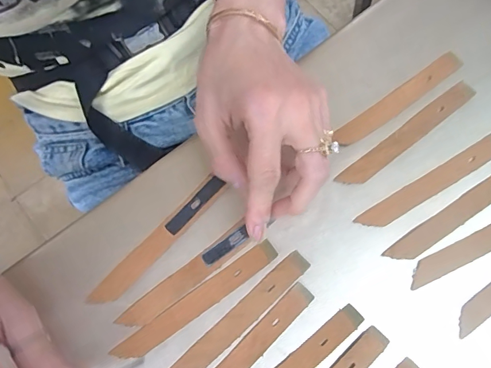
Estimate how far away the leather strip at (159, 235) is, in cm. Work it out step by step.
Endpoints: (220, 179), (96, 303)
Real size ≈ 12.4 cm
Apparent size = √((220 - 96)² + (303 - 179)²) = 175 px
Focal length ≈ 390 px
Depth = focal length · real size / apparent size = 390 · 12.4 / 175 = 27.6 cm
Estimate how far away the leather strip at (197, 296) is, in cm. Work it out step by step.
Endpoints: (119, 357), (273, 247)
Real size ≈ 12.9 cm
Apparent size = √((273 - 119)² + (357 - 247)²) = 189 px
Depth = focal length · real size / apparent size = 390 · 12.9 / 189 = 26.6 cm
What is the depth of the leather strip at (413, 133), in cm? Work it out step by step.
Endpoints: (344, 183), (470, 86)
Real size ≈ 12.0 cm
Apparent size = √((470 - 344)² + (183 - 86)²) = 159 px
Depth = focal length · real size / apparent size = 390 · 12.0 / 159 = 29.4 cm
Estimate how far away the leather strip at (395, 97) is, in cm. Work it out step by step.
Endpoints: (338, 142), (457, 58)
Real size ≈ 11.3 cm
Apparent size = √((457 - 338)² + (142 - 58)²) = 146 px
Depth = focal length · real size / apparent size = 390 · 11.3 / 146 = 30.2 cm
